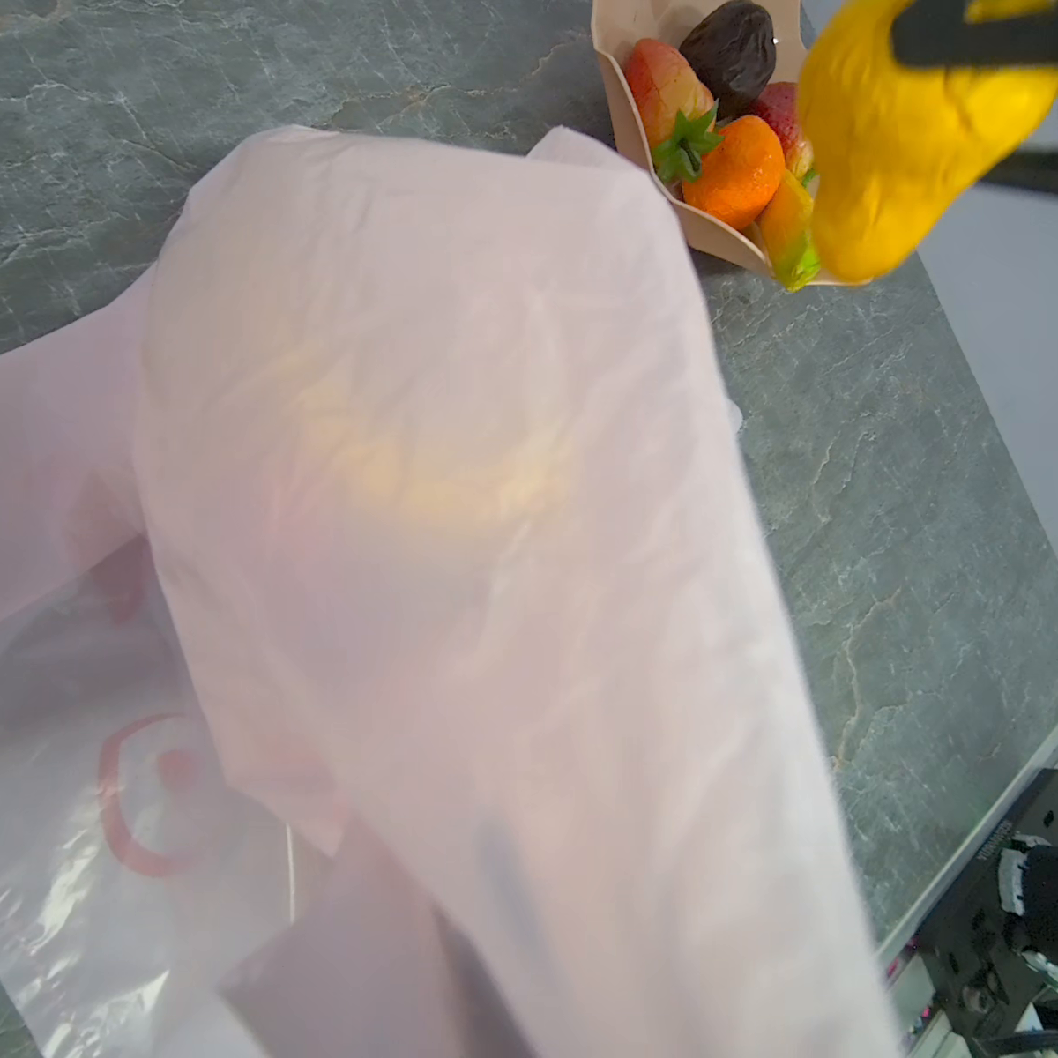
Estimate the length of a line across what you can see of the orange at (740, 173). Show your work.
Actual size ≈ 4.6 cm
Opposite edges: (711, 152), (773, 197)
Apparent size = √((773 - 711)² + (197 - 152)²) = 77 px
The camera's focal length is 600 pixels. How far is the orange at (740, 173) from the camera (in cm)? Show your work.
Depth = focal length × actual size / apparent size = 600 × 4.6 / 77 = 35.8 cm
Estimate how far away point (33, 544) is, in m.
0.21
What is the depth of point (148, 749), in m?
0.21
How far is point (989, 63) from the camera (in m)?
0.15
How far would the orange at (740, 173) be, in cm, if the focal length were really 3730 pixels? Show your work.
Depth = focal length × actual size / apparent size = 3730 × 4.6 / 77 = 222.8 cm
